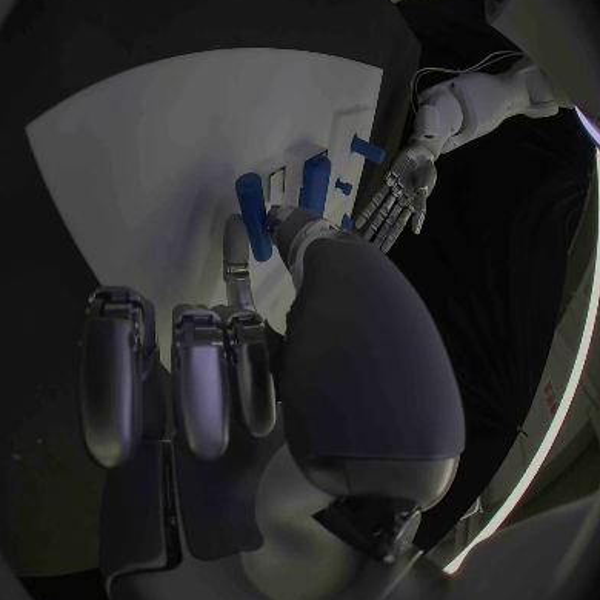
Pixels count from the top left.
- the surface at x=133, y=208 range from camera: 78 millimetres
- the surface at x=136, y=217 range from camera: 81 millimetres
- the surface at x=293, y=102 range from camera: 137 millimetres
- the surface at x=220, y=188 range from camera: 122 millimetres
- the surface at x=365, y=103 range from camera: 245 millimetres
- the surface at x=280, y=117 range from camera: 135 millimetres
